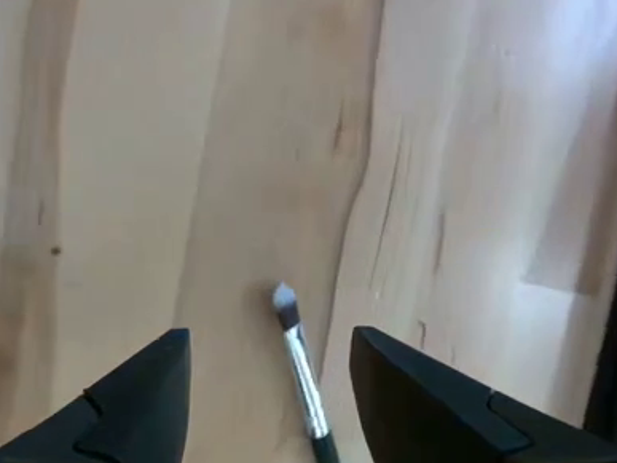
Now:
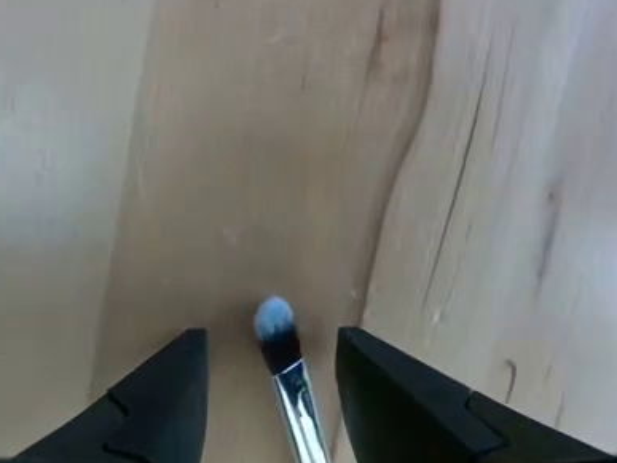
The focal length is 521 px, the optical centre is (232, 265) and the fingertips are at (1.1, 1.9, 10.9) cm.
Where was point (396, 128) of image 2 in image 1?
[349, 181]
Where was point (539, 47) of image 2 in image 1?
[429, 132]
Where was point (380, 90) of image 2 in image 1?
[340, 159]
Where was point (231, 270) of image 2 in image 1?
[255, 263]
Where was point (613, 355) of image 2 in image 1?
[481, 317]
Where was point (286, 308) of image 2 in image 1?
[291, 291]
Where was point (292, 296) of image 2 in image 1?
[292, 281]
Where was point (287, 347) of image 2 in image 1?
[292, 313]
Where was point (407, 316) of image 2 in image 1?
[360, 294]
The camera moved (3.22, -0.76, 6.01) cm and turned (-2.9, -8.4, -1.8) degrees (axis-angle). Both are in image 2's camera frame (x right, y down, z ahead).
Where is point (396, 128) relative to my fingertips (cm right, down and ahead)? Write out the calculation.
Same point in image 1: (349, 181)
Lens distortion: small
Corrected for the turn = (349, 181) rotated by (2.9, 8.4, 1.8) degrees = (437, 154)
Disparity in x = 437 - 396 = 41 px
Pixels from centre = 437 - 232 = 205 px
Depth = (focal length × move right - pixels from centre × move ahead) / disparity = (521 × 3.22 - 205 × 6.01) / 41 = (1677.62 - 1232.05) / 41 = 445.57 / 41 = 10.9 cm
Right of the camera = (x - centre x) × depth / focal length = (396 - 232) × 10.9 / 521 = 3.4 cm
Down from the camera = (y - centre y) × depth / focal length = (128 - 265) × 10.9 / 521 = -2.9 cm
Offset = (right, down, depth) - fingertips = (3.4, -2.9, 10.9) - (1.1, 1.9, 10.9) = (2.3, -4.8, 0.0) cm
Between the fingers? no
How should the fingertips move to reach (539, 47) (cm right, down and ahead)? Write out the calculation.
Same point in image 1: (429, 132)
Lens distortion: small
Corrected for the turn = (429, 132) rotated by (2.9, 8.4, 1.8) degrees = (531, 101)
Disparity in y = 101 - 47 = 54 px
Pixels from centre = 101 - 265 = -164 px
Depth = (focal length × move down - pixels from centre × move ahead) / disparity = (521 × (-0.76) - (-164) × 6.01) / 54 = (-395.96 - (-985.64)) / 54 = 589.68 / 54 = 10.9 cm
Right of the camera = (x - centre x) × depth / focal length = (539 - 232) × 10.9 / 521 = 6.4 cm
Down from the camera = (y - centre y) × depth / focal length = (47 - 265) × 10.9 / 521 = -4.6 cm
Offset = (right, down, depth) - fingertips = (6.4, -4.6, 10.9) - (1.1, 1.9, 10.9) = (5.3, -6.5, 0.0) cm
Between the fingers? no
